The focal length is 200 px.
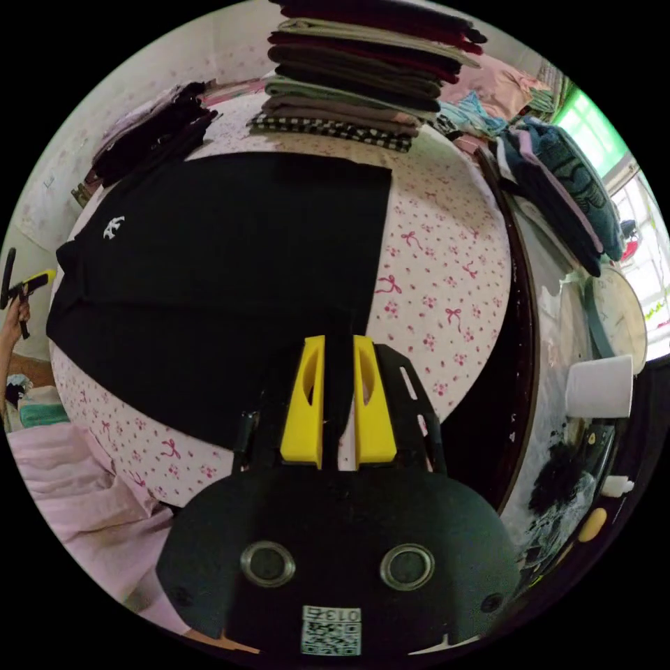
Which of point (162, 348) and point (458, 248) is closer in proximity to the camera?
point (162, 348)

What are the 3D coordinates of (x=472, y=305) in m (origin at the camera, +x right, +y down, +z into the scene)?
(0.219, -0.055, 0.265)

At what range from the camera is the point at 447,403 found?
23.2cm

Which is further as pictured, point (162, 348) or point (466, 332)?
point (466, 332)

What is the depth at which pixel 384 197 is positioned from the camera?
28.8 cm

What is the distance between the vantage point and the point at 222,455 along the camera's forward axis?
0.633ft

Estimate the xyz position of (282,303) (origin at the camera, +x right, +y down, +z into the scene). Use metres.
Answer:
(-0.066, -0.045, 0.231)

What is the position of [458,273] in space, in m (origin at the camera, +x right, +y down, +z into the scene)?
(0.202, -0.110, 0.274)

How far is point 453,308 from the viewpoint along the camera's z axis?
0.853 ft

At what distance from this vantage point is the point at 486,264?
11.35 inches

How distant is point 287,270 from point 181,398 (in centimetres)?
21.6

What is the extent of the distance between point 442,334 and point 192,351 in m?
0.332

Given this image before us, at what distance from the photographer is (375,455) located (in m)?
0.059

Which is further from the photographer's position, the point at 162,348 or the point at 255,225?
the point at 255,225

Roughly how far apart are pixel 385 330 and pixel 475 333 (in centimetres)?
15.3

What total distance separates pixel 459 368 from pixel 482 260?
0.716 ft

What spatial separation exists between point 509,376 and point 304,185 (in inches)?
19.73

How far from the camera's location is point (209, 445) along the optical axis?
0.194 metres

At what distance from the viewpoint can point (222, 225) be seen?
0.244m

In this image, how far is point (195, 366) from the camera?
0.673 ft

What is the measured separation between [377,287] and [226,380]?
22.5cm
